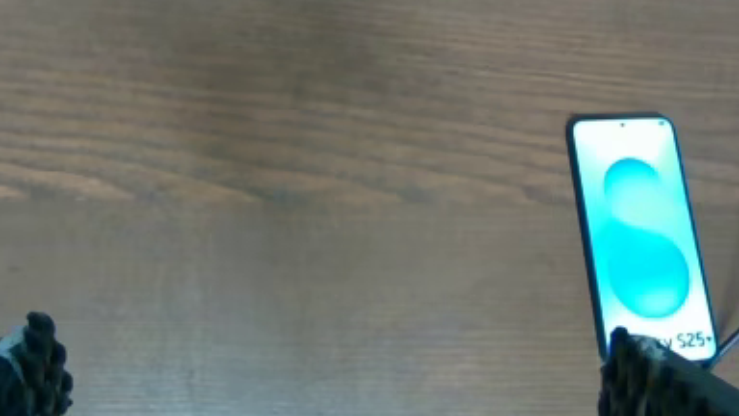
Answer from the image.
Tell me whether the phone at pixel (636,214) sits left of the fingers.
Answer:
nope
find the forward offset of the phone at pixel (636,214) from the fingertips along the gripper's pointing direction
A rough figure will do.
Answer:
About 27 centimeters, forward only.
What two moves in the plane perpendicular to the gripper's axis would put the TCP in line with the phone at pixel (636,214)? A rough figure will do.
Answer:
It's 19 centimeters right and 14 centimeters down in the gripper's frame.
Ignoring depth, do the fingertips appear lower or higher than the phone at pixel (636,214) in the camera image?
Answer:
The fingertips are lower in the camera image.
